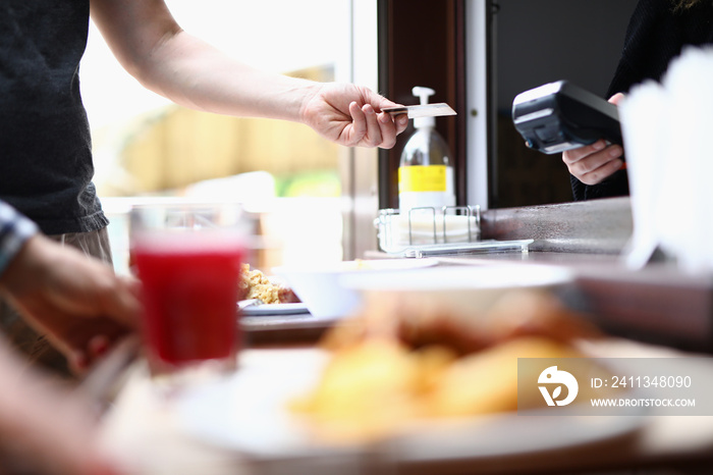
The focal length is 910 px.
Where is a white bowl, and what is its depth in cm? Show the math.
Location: (331, 285)
Opposite edges: (294, 292), (437, 261)
Apparent span = √((437 - 294)² + (292 - 261)²) = 146 px
Physical span ≈ 12.2 cm
Depth = focal length · physical span / apparent span = 910 · 12.2 / 146 = 76.0 cm
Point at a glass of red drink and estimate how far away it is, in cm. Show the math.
Location: (189, 282)
Opposite edges: (185, 205), (192, 366)
Apparent span = √((192 - 185)² + (366 - 205)²) = 161 px
Physical span ≈ 10.4 cm
Depth = focal length · physical span / apparent span = 910 · 10.4 / 161 = 58.8 cm
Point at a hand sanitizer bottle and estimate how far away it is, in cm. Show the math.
Location: (425, 166)
Opposite edges: (425, 88), (426, 206)
Apparent span = √((426 - 425)² + (206 - 88)²) = 118 px
Physical span ≈ 21.0 cm
Depth = focal length · physical span / apparent span = 910 · 21.0 / 118 = 161.9 cm
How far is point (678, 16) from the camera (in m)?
1.383
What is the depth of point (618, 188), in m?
1.286
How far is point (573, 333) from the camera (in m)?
0.567
